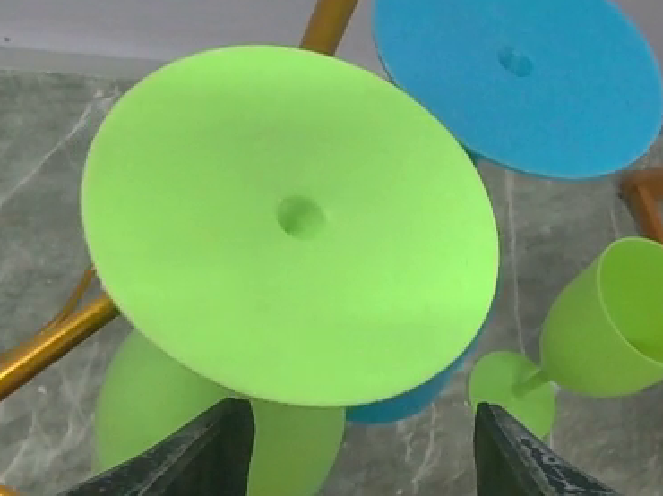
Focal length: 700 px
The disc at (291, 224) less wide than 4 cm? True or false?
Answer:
false
